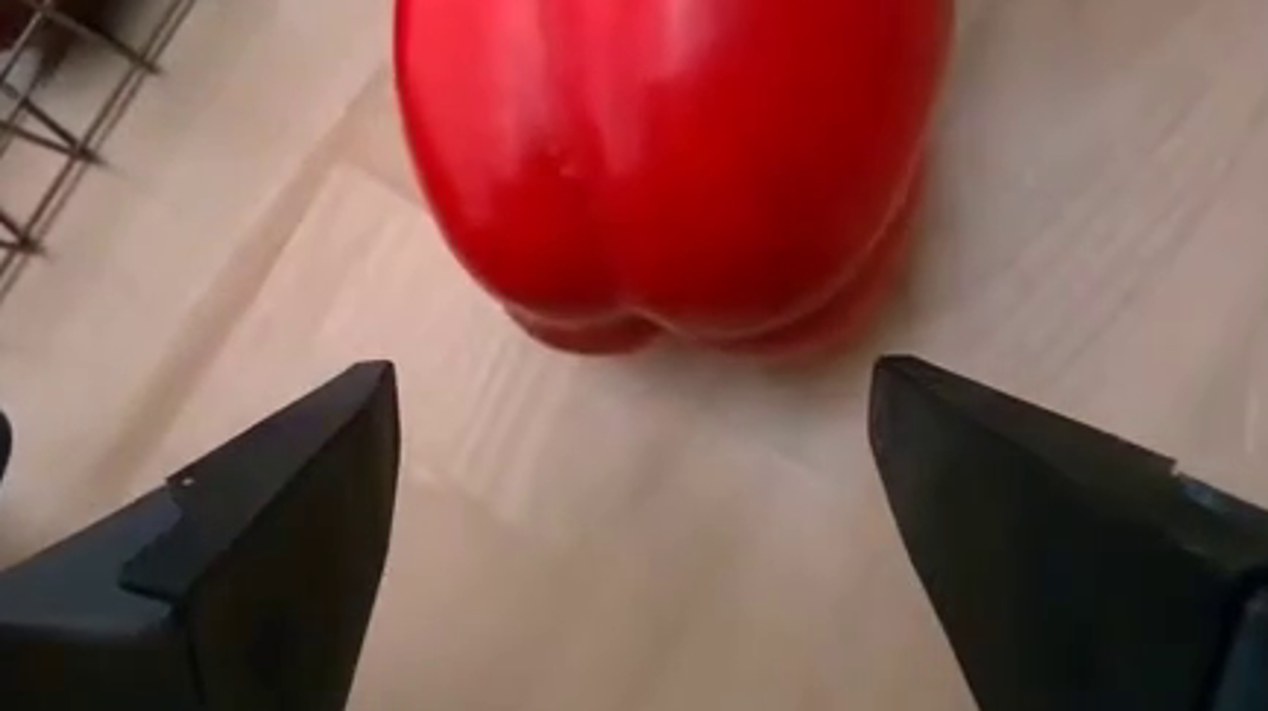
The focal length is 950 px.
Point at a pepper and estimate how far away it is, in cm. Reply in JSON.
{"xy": [680, 16], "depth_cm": 10.3}
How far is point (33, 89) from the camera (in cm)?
24.1
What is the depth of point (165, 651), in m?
0.057
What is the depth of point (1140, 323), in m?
0.142
